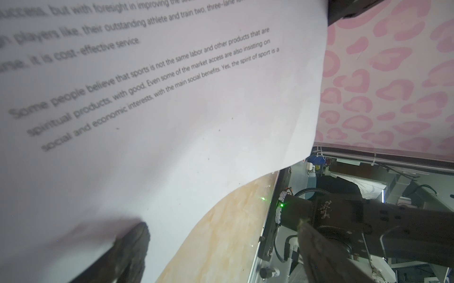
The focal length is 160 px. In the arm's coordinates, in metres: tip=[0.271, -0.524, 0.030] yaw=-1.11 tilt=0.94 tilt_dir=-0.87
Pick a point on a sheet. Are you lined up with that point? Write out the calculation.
Sheet: at (159, 99)
Where the gripper would land if lowered vertically: (183, 210)
Error right in the picture: about -0.010 m
Error up in the picture: about 0.071 m
Picture right, in the arm's axes = (cos(yaw), sin(yaw)) = (cos(-1.11), sin(-1.11)) = (0.445, -0.896)
Picture up, in the arm's axes = (-sin(yaw), cos(yaw)) = (0.896, 0.445)
Move = error right * picture right + error up * picture up = -0.010 * (0.445, -0.896) + 0.071 * (0.896, 0.445) = (0.059, 0.041) m
Goal = tip + move = (0.271, -0.524) + (0.059, 0.041) = (0.330, -0.483) m
Distance to move = sqrt(0.059^2 + 0.041^2) = 0.072 m
Lined up (within 0.02 m)? 0.072 >= 0.02, so no
